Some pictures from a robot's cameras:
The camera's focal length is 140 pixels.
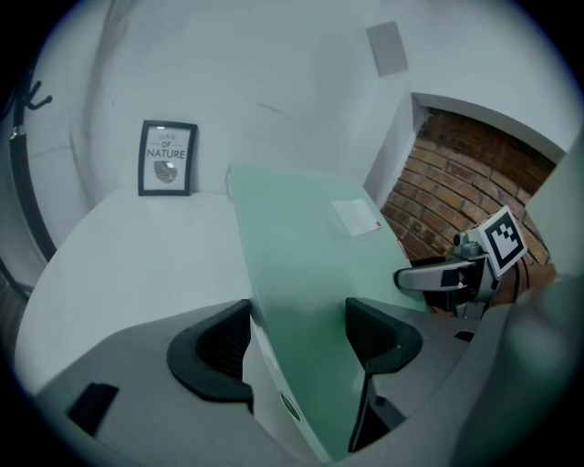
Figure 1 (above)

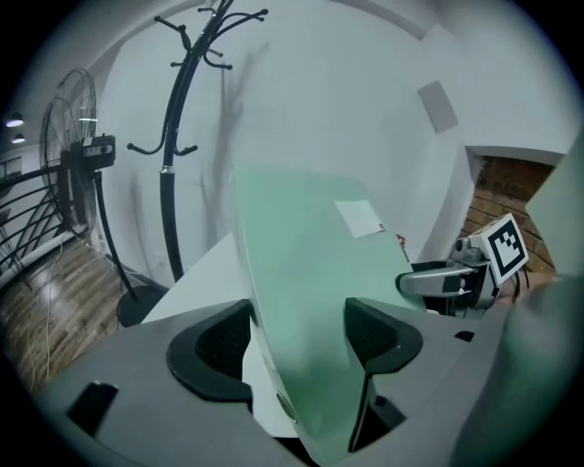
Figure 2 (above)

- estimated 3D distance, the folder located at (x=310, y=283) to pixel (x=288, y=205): 6.4 centimeters.
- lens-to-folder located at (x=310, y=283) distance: 9.1 centimeters.
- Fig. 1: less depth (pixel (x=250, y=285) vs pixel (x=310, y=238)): Pixel (x=250, y=285).
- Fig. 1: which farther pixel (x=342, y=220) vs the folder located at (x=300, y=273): Pixel (x=342, y=220).
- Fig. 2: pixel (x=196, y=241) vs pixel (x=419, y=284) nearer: Pixel (x=419, y=284).
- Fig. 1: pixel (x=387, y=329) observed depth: 4.6 centimeters.
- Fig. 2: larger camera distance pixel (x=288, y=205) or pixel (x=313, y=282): Pixel (x=288, y=205).
